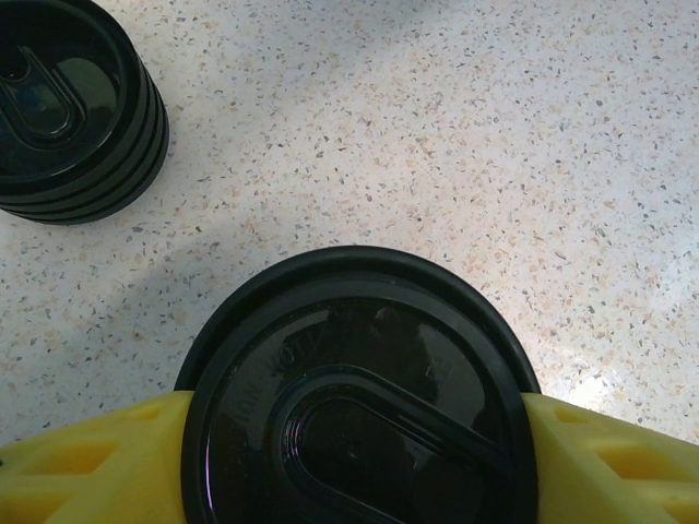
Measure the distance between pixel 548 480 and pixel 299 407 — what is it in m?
0.048

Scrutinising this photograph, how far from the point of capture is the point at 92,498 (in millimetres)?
56

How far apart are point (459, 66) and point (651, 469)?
0.728 ft

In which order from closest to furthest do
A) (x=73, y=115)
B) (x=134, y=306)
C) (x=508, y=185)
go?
(x=73, y=115)
(x=134, y=306)
(x=508, y=185)

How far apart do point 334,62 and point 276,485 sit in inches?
8.48

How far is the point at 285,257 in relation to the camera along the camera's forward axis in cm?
20.6

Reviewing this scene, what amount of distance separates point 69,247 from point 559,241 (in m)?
0.241

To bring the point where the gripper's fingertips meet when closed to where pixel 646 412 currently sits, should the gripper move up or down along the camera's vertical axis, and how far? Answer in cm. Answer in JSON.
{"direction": "down", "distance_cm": 3.6}

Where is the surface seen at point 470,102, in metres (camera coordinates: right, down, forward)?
(0.066, -0.087, 0.232)

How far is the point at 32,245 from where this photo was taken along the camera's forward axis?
0.201 m

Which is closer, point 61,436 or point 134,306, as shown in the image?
point 61,436

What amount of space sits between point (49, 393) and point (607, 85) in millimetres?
325

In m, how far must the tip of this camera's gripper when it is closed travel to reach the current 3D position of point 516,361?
0.038

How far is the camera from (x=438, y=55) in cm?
23.8

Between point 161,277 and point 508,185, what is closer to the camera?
point 161,277

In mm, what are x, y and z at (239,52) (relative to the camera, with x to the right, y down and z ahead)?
(-60, -115, 232)

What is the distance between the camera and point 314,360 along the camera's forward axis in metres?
0.089

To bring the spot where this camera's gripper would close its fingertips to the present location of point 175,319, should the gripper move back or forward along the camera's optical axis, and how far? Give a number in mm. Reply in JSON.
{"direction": "forward", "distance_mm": 103}

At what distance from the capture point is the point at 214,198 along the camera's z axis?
0.211 metres

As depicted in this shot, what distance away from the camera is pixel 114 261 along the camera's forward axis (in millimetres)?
201

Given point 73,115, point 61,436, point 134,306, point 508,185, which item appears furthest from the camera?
point 508,185

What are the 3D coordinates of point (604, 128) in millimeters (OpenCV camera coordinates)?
(141, -74, 232)

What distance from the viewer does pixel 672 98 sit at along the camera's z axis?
23.9 centimetres

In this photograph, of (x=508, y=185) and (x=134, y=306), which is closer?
(x=134, y=306)

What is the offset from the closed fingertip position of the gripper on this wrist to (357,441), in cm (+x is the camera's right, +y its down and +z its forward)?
(0.0, 0.2, -0.7)

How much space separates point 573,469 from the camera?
0.066 metres

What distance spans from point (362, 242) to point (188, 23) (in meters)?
0.159
